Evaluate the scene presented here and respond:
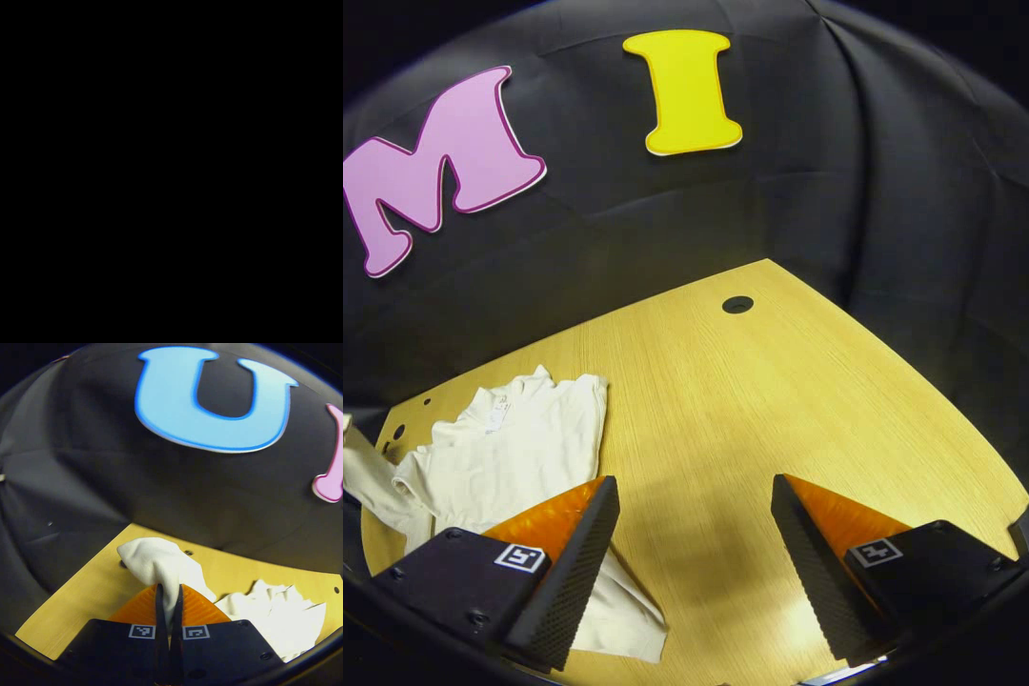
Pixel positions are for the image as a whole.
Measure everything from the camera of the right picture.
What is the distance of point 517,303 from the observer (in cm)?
50.3

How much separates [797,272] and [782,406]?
0.447 metres

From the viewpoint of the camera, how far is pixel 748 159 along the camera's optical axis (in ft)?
1.440

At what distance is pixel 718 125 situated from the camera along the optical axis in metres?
0.374

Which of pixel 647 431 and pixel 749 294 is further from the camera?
pixel 749 294

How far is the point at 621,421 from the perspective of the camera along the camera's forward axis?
1.188 ft

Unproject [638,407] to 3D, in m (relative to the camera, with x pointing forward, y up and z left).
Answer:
(0.372, -0.092, 0.060)

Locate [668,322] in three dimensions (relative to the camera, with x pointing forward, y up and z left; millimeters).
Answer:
(517, 41, 30)

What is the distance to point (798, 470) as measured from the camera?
0.248 metres

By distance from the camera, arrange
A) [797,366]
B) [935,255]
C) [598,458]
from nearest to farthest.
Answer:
[598,458]
[797,366]
[935,255]

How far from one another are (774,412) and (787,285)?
0.984 ft

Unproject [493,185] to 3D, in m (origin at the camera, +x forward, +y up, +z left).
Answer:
(0.327, 0.267, 0.283)

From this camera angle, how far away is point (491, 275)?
43.6cm

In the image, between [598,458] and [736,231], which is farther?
[736,231]

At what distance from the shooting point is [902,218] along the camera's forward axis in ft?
1.412

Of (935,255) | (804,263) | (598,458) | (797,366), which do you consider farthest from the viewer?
(804,263)

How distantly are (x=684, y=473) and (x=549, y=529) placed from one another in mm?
210

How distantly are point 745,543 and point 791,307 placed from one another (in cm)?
38.2

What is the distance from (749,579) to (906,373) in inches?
11.65

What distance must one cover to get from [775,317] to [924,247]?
36.1 centimetres

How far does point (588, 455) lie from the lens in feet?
1.002

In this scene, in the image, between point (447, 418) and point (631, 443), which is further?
point (447, 418)

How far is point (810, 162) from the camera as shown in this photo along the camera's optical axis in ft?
1.516
